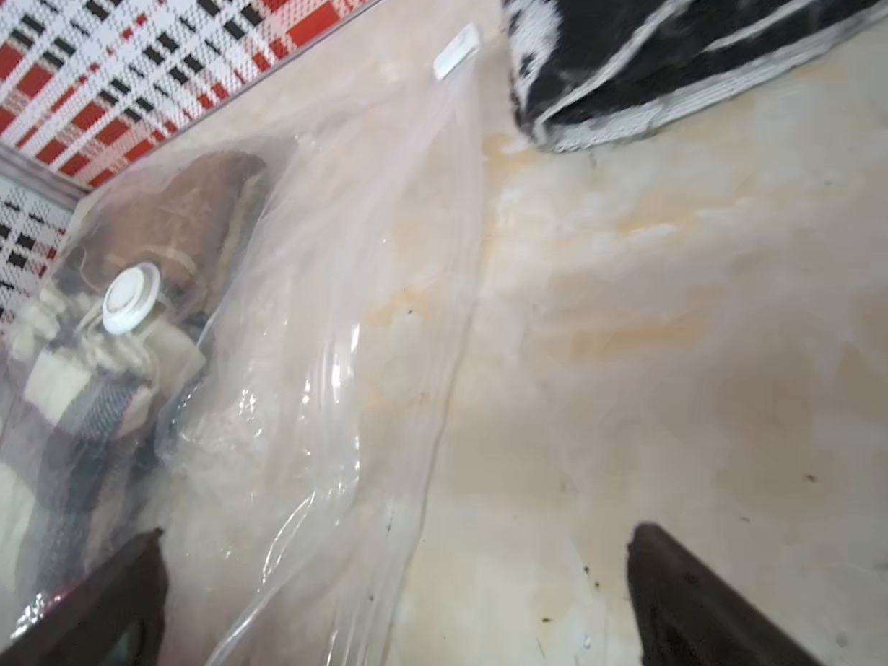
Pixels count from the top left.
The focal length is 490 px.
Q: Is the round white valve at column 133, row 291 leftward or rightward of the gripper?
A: left
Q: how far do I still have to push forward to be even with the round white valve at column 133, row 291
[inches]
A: 10.4
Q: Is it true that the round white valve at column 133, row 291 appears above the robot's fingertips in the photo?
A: yes
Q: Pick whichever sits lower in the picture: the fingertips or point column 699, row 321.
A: the fingertips
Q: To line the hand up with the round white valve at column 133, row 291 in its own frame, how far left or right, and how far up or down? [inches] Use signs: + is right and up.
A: -7.7, -2.8
